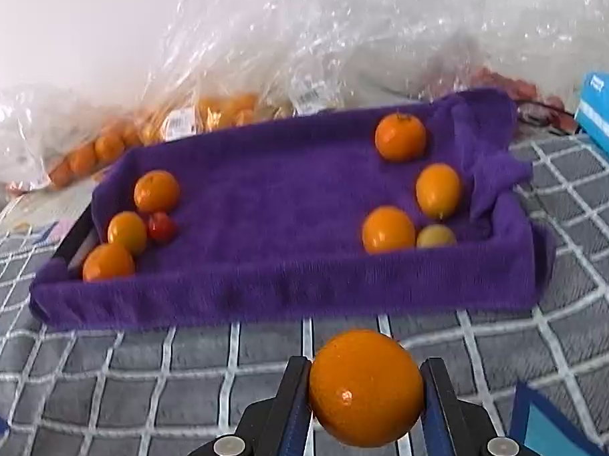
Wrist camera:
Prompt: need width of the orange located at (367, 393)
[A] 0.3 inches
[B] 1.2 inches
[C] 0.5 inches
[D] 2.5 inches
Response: [B] 1.2 inches

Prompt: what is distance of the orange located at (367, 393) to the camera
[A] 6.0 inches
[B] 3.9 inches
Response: [B] 3.9 inches

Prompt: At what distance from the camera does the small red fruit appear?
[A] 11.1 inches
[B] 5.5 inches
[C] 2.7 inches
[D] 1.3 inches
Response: [A] 11.1 inches

